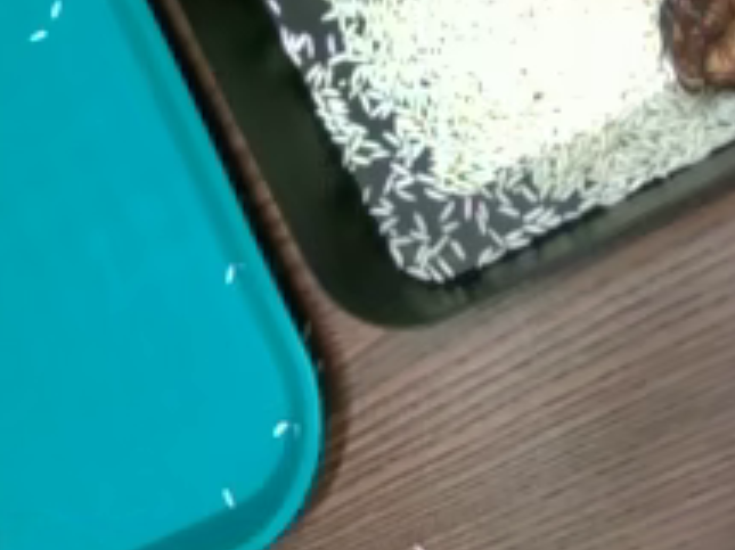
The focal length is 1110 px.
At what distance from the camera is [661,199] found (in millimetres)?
292

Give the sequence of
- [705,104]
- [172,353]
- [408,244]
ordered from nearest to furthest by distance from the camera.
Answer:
1. [705,104]
2. [408,244]
3. [172,353]

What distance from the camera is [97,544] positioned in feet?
1.155

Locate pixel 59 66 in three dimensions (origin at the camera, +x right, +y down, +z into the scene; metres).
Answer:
(-0.100, -0.067, 0.346)

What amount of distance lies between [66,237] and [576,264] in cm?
15.7

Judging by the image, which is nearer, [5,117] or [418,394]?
[418,394]

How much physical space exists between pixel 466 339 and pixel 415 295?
0.73 inches

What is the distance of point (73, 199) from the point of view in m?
0.348

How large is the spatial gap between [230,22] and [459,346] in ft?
0.379

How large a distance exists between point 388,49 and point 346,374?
94 millimetres

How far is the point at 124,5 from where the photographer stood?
32.9cm

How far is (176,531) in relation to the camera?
0.343 meters

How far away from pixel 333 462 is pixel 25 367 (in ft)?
0.355

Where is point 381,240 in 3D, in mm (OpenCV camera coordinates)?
(3, -10, 320)

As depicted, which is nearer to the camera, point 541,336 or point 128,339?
point 541,336

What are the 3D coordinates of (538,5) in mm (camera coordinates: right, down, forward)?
(44, -72, 302)

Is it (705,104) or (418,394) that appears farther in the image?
(418,394)

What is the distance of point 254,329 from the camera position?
0.331 m

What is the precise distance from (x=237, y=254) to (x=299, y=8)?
74 mm

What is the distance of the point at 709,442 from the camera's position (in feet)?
0.983

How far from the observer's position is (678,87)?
0.293 m

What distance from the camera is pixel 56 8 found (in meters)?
0.346

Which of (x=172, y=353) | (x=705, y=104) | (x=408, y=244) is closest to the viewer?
(x=705, y=104)
